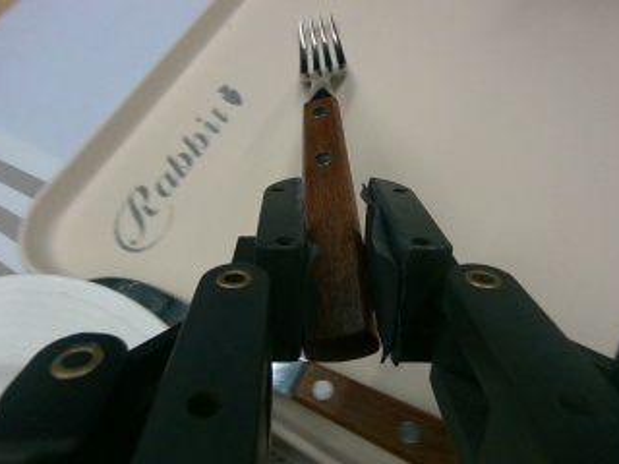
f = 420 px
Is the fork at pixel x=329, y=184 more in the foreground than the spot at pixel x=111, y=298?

Yes.

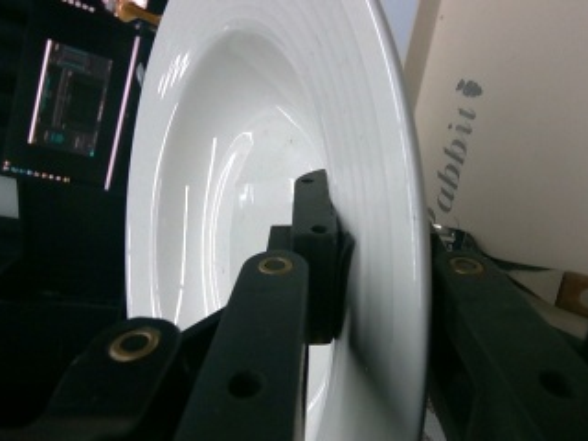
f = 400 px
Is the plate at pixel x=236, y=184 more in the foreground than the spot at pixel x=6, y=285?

Yes.

